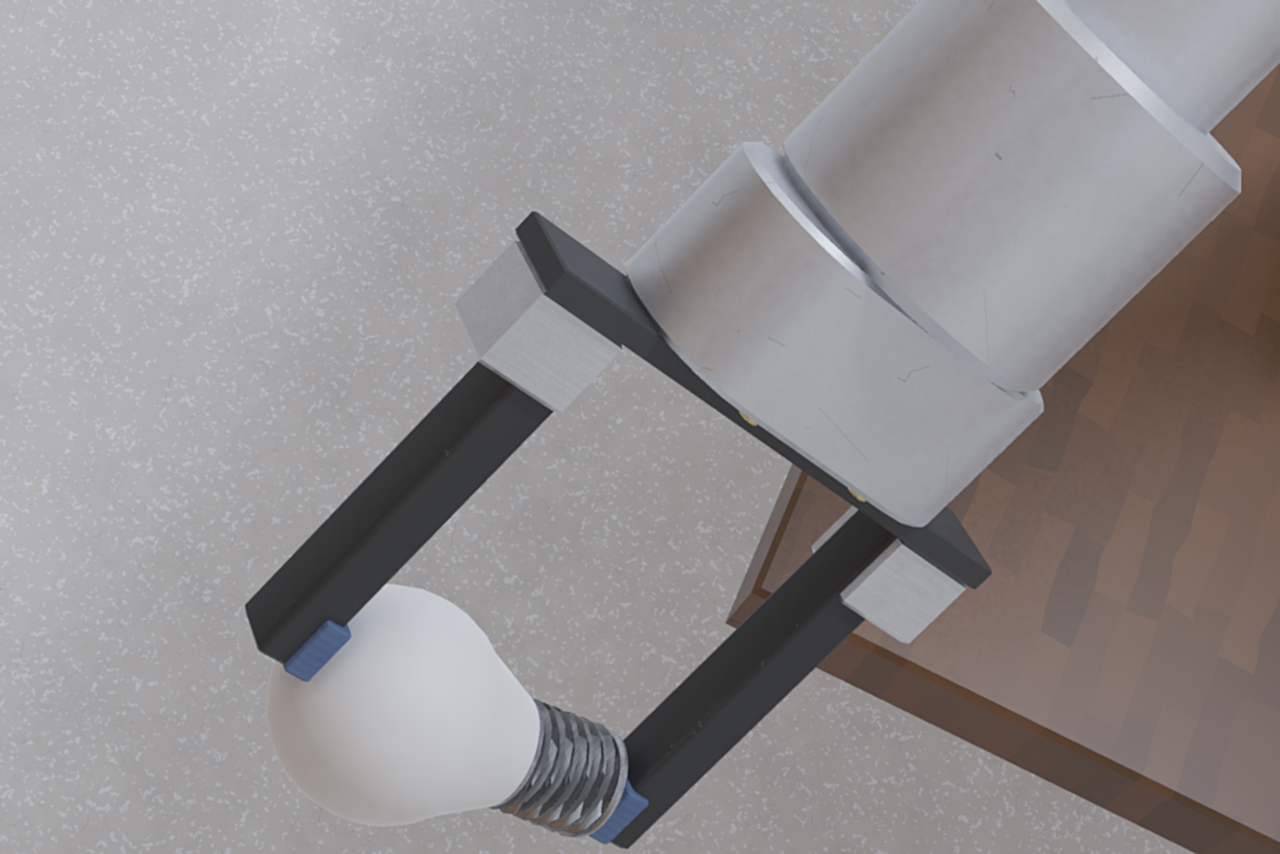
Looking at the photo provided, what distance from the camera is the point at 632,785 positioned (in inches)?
24.94

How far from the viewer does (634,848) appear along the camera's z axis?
5.059 feet

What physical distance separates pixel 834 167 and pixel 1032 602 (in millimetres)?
319

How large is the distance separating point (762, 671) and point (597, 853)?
929mm

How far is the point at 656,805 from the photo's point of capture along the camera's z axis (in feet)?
2.089

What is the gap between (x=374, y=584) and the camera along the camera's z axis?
57.7cm

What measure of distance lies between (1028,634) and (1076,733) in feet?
0.104

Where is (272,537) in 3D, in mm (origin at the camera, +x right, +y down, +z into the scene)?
(-197, 59, 1559)

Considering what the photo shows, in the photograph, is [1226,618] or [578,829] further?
[1226,618]

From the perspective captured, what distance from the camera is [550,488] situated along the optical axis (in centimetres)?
161.2

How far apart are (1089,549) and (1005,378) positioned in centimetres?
30.9

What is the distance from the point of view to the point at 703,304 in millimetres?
554

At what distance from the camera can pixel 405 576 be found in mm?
1569

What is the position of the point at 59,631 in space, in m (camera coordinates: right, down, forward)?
(-0.301, 0.106, 1.508)

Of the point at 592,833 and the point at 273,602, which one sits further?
the point at 592,833

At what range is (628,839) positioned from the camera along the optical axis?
25.21 inches

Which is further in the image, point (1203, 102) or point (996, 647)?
point (996, 647)
